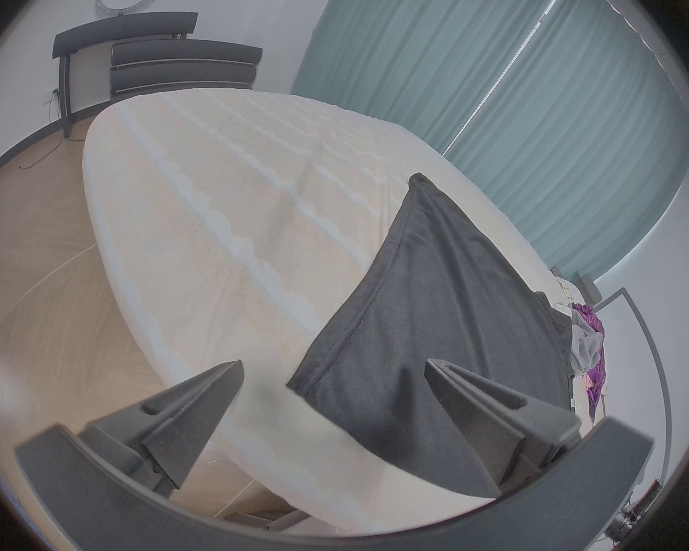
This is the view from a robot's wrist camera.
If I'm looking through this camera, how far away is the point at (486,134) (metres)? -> About 1.026 m
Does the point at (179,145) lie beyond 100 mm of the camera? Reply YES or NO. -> YES
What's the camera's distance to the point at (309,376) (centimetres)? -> About 10.0 cm
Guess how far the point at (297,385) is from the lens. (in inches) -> About 3.8 in
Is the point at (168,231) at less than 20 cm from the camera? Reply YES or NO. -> YES
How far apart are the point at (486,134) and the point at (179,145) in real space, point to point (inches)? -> About 66.8 in
